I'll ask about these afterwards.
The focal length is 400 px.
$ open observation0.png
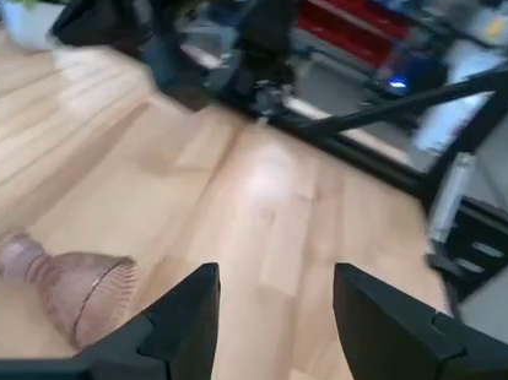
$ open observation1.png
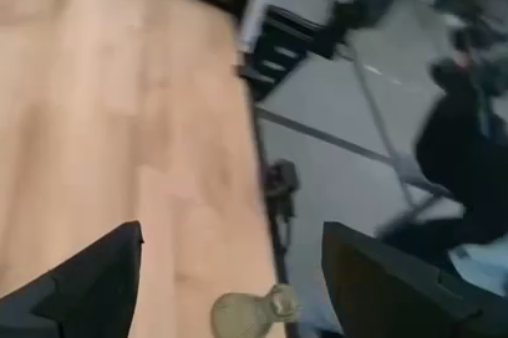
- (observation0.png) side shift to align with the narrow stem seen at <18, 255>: 17.9 cm left
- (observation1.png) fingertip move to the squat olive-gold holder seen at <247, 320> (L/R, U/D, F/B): 4.2 cm right, 24.1 cm down and 25.6 cm forward
